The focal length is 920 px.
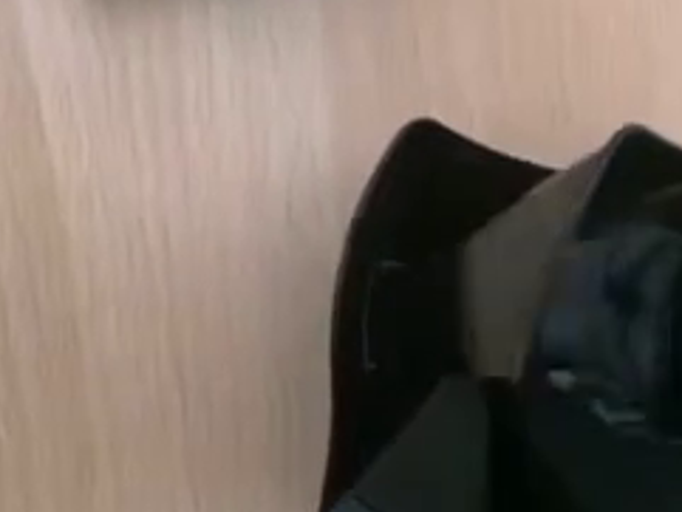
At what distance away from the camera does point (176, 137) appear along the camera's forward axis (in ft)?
0.608

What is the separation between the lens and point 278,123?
0.629 ft

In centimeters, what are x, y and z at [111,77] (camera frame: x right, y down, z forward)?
(-4.4, -3.4, 18.2)

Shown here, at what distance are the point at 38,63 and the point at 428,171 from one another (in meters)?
0.076

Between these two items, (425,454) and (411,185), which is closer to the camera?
(425,454)

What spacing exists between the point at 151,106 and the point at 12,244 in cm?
3.7

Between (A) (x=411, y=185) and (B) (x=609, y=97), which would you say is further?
(B) (x=609, y=97)

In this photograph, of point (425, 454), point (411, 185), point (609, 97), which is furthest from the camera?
point (609, 97)

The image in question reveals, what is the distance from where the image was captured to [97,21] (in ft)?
0.595

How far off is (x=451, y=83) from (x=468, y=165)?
4.1 cm

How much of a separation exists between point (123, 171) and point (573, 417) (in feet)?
0.386

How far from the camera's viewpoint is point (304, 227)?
0.632 feet

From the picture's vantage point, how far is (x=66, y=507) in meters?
0.177

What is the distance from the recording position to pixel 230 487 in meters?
0.187

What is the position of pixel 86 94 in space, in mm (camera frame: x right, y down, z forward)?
(-48, -31, 180)

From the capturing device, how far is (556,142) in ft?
0.690

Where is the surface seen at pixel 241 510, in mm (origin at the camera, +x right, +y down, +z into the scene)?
(-20, 52, 187)

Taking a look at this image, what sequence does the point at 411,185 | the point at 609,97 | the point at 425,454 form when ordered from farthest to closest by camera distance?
the point at 609,97 > the point at 411,185 > the point at 425,454

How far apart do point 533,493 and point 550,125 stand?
141 millimetres

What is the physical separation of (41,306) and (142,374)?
0.075 feet

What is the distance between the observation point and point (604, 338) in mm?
109

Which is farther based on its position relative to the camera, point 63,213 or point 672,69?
point 672,69

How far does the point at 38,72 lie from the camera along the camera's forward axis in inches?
6.99
